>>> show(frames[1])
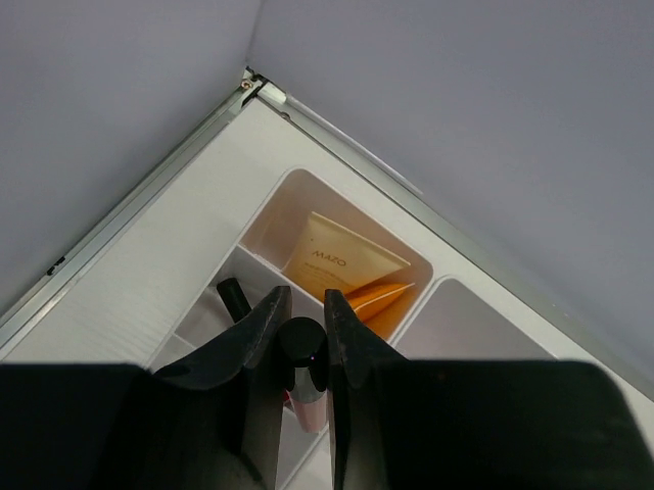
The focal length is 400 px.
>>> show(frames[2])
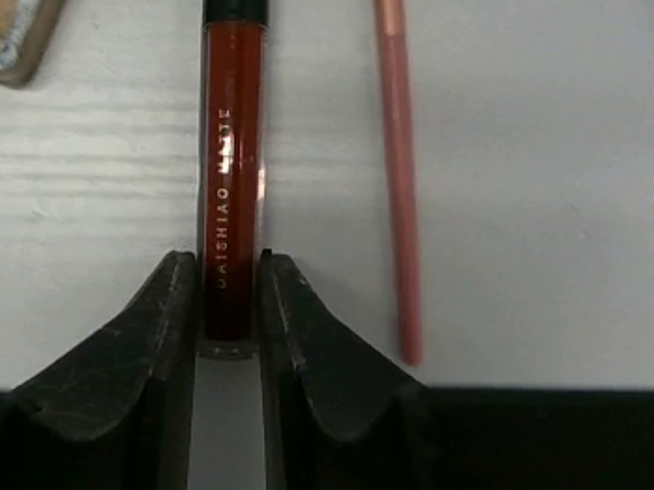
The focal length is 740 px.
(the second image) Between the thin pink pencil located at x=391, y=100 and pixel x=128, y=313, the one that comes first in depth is pixel x=128, y=313.
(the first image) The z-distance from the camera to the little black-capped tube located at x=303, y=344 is 11.0 centimeters.
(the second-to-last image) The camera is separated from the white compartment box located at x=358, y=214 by 20.6 centimeters.
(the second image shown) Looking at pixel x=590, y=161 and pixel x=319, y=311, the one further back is pixel x=590, y=161.
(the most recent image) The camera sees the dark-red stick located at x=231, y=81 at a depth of 13.9 centimeters.
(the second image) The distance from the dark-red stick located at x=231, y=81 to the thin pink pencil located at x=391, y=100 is 3.4 centimeters.
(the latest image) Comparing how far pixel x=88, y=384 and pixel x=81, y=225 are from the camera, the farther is pixel x=81, y=225.
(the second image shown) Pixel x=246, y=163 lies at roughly 14.1 centimeters from the camera.
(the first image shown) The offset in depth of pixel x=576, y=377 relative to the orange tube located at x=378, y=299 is -18.0 centimeters.
